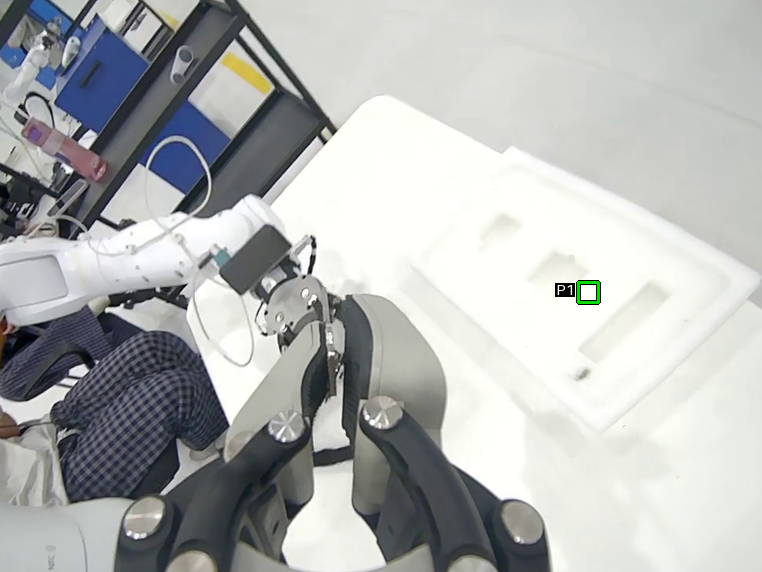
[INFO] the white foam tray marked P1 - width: 0.29 m.
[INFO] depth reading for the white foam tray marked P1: 0.39 m.
